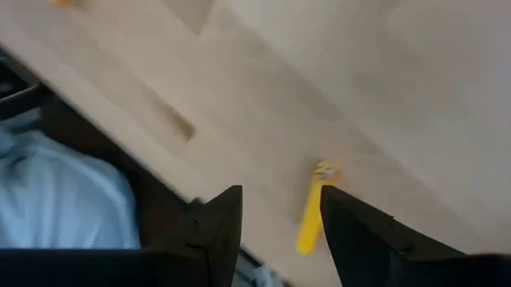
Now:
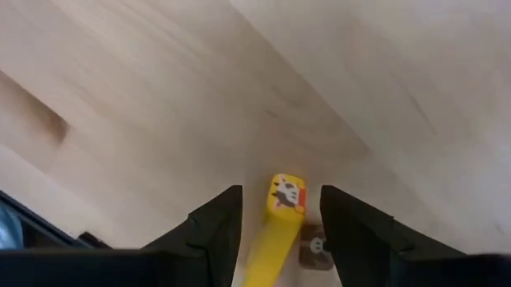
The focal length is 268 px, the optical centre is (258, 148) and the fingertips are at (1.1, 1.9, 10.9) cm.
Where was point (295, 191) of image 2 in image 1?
[333, 171]
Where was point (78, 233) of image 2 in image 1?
[193, 197]
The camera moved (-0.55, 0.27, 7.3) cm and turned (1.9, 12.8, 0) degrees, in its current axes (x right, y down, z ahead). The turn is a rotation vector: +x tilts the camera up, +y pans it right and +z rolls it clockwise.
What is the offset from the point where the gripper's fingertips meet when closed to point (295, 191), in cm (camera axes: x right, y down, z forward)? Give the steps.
In image 1: (333, 171)
Lens distortion: small
Corrected for the turn = (333, 171) rotated by (-1.9, -12.8, 0) degrees = (271, 179)
Parallax in x = 271 - 295 = -24 px
Pixels from centre = 271 - 258 = 13 px
Depth = (focal length · move right - pixels from centre · move ahead) / parallax = (268 · (-0.55) - 13 · 7.3) / (-24) = (-147.4 - 94.9) / (-24) = -242.3 / (-24) = 10.1 cm
Right of the camera = (x - centre x) · depth / focal length = (295 - 258) · 10.1 / 268 = 1.4 cm
Down from the camera = (y - centre y) · depth / focal length = (191 - 148) · 10.1 / 268 = 1.6 cm
From the fingertips = (right, down, depth) - fingertips = (1.4, 1.6, 10.1) - (1.1, 1.9, 10.9) = (0.3, -0.3, -0.8) cm
Would the fingertips close on that exact spot? yes
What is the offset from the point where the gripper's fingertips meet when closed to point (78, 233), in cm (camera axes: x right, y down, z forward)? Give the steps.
In image 1: (193, 197)
Lens distortion: small
Corrected for the turn = (193, 197) rotated by (-1.9, -12.8, 0) degrees = (124, 211)
Parallax in x = 124 - 78 = 46 px
Pixels from centre = 124 - 258 = -134 px
Depth = (focal length · move right - pixels from centre · move ahead) / parallax = (268 · (-0.55) - (-134) · 7.3) / 46 = (-147.4 - (-978.2)) / 46 = 830.8 / 46 = 18.1 cm
Right of the camera ≈ -12.4 cm
Down from the camera ≈ 5.8 cm
From the fingertips = (right, down, depth) - fingertips = (-12.4, 5.8, 18.1) - (1.1, 1.9, 10.9) = (-13.5, 3.9, 7.2) cm
Would the fingertips close on that exact spot? no
